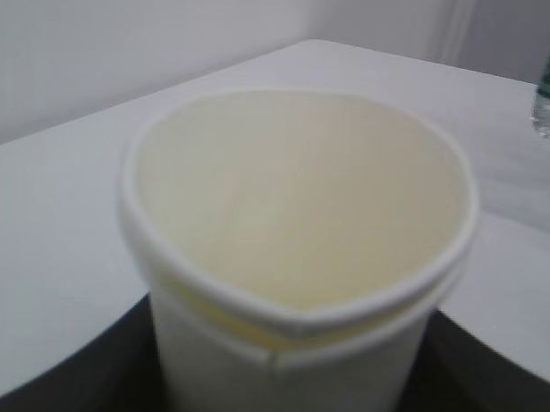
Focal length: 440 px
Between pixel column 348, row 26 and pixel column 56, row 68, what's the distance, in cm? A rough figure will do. 58
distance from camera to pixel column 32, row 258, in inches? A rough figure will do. 10
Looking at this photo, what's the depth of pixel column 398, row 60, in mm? 647
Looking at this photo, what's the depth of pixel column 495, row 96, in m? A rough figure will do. 0.53
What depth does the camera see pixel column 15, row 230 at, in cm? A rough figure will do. 27
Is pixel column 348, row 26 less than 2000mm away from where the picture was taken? Yes
